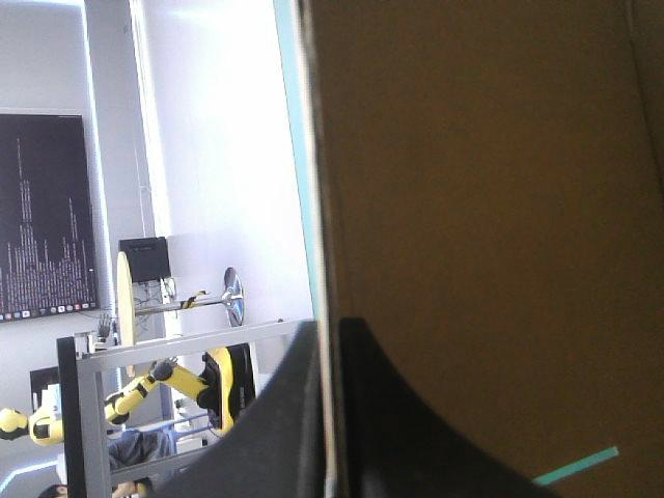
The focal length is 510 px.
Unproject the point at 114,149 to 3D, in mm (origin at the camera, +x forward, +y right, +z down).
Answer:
(3470, -1432, -495)

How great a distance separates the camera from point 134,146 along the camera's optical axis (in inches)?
138.63

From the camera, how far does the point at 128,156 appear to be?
3500mm

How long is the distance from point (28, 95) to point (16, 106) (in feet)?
0.33

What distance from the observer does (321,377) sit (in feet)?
0.30

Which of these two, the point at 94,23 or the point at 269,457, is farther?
the point at 94,23

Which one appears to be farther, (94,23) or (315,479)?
(94,23)

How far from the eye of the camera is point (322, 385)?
9.0cm

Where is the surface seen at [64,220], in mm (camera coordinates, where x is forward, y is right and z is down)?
(3303, -1678, -19)

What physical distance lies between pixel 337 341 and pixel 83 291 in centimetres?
357.2

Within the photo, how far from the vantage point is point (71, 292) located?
10.718ft

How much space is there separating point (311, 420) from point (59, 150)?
3.71 metres

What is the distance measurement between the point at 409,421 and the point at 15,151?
12.278ft

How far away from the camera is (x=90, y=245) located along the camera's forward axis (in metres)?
3.35

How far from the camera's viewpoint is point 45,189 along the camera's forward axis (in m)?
3.27

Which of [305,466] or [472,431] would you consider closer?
[305,466]

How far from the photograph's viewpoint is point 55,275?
127.70 inches
